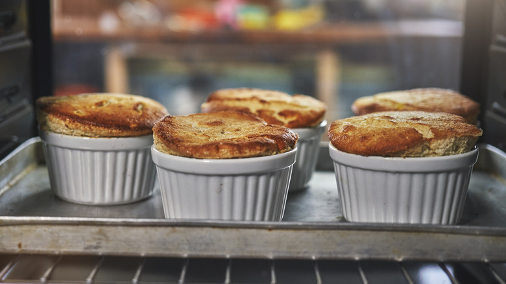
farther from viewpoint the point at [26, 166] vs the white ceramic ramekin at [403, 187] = point at [26, 166]
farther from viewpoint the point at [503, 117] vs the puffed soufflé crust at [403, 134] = point at [503, 117]
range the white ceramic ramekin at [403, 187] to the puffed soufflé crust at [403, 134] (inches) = 1.3
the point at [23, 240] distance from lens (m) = 0.455
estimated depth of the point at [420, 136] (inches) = 18.9
